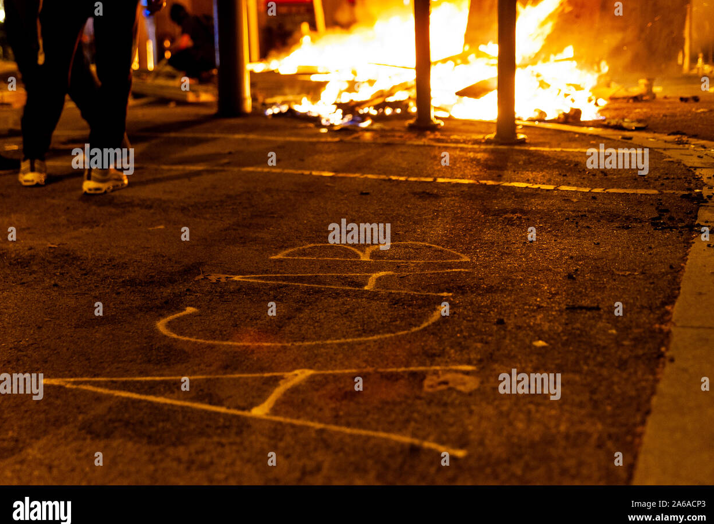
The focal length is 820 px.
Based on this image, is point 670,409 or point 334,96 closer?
point 670,409

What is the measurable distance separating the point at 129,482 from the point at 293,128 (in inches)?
346

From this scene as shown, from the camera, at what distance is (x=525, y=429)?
286 centimetres

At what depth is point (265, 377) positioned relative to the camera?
3427 millimetres

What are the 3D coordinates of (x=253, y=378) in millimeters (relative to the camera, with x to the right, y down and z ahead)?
(-432, 487, 3433)

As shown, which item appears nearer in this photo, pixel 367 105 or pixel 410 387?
pixel 410 387

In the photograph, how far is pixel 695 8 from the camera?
12.0 m

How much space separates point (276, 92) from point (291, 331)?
13.0 metres

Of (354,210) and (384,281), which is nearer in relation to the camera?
(384,281)

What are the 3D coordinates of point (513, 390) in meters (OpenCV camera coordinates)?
(0.60, 0.50, 3.15)

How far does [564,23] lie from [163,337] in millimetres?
10419

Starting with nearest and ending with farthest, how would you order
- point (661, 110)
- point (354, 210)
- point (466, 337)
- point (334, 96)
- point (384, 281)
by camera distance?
1. point (466, 337)
2. point (384, 281)
3. point (354, 210)
4. point (661, 110)
5. point (334, 96)

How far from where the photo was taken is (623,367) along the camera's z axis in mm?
3245

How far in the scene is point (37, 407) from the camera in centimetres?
332

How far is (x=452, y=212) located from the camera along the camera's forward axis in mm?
6232

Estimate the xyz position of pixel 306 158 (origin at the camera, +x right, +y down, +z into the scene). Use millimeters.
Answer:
(-539, -1106, 8743)

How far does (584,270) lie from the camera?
4610 mm

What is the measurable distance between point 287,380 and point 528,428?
1028mm

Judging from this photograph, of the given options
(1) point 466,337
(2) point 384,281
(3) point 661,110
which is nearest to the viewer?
(1) point 466,337

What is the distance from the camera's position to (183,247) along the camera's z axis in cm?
559

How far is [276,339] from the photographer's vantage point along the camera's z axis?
3.84 metres

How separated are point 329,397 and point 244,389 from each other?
0.38 metres

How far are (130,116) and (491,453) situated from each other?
1164 cm
